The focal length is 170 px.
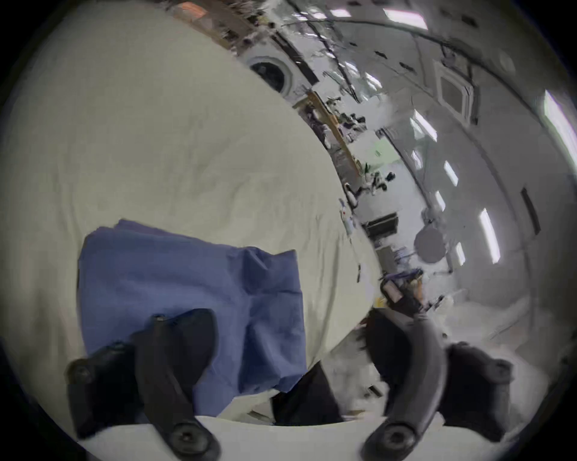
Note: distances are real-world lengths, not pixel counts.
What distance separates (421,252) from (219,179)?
415.5 cm

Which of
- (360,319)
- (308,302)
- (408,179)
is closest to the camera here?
(308,302)

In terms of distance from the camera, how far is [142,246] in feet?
0.37

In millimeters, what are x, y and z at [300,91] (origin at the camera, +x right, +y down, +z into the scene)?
(95, -1175, 1131)

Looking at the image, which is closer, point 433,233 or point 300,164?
point 300,164

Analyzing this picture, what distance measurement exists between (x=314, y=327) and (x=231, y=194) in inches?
11.33

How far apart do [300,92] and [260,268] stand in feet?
5.02

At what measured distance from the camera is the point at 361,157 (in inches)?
190.63

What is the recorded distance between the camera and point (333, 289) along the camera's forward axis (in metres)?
0.42

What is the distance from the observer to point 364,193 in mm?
4462

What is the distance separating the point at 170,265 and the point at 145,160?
11.6 centimetres

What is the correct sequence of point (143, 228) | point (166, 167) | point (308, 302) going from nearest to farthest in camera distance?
point (143, 228) < point (166, 167) < point (308, 302)

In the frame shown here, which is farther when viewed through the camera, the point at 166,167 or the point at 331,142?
the point at 331,142

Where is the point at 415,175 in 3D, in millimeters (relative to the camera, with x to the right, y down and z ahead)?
(6931, -3028, 7411)

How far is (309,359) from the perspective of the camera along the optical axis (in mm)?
258

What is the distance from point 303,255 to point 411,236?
9021 millimetres

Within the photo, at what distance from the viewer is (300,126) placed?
79.9cm

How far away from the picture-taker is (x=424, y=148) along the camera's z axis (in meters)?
6.08

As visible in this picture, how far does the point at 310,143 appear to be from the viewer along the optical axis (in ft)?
2.69

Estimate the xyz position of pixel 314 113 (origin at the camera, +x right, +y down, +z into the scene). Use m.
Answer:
(0.988, -4.480, 5.484)

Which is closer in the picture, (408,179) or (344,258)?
(344,258)

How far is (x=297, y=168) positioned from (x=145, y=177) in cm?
43.5

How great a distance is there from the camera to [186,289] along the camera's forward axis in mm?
139
